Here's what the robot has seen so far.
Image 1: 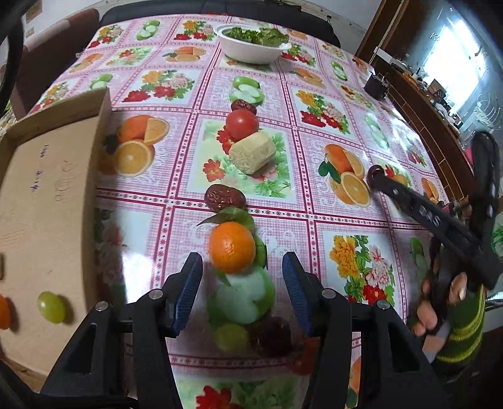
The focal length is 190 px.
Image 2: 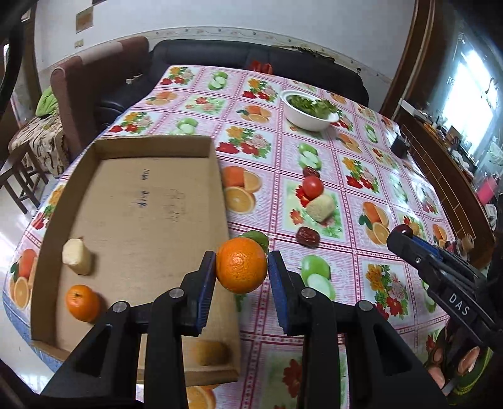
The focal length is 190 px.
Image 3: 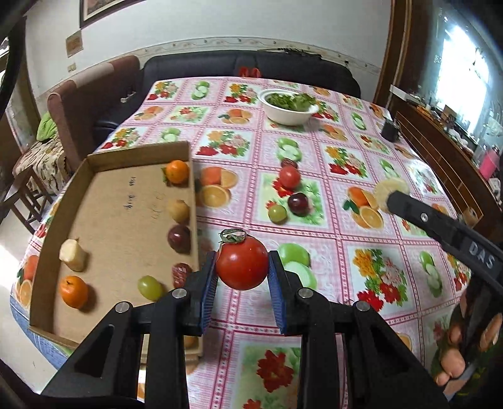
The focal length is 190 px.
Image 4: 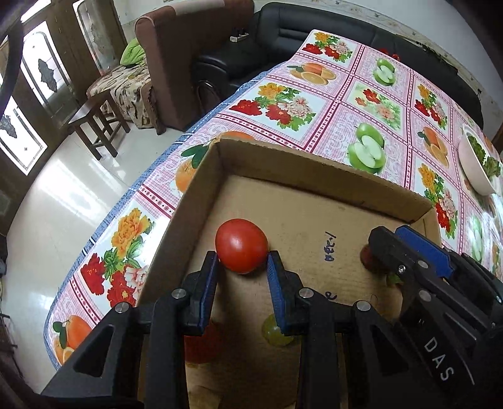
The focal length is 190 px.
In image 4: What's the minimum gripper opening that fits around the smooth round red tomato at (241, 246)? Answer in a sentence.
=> The smooth round red tomato at (241, 246) is roughly 31 millimeters across.
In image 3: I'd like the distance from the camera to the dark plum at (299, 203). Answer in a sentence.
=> The z-distance from the camera to the dark plum at (299, 203) is 244 millimeters.
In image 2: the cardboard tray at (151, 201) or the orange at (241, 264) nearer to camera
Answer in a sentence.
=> For the cardboard tray at (151, 201) versus the orange at (241, 264), closer to the camera is the orange.
